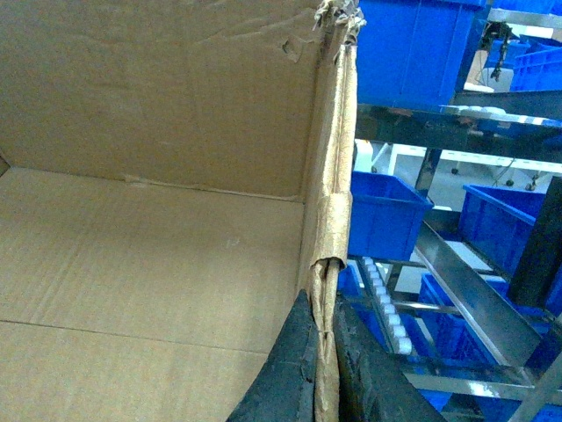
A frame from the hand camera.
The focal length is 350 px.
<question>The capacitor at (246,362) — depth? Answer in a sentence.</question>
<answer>I don't see the capacitor anywhere in the frame.</answer>
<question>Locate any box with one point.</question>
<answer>(387,216)</answer>
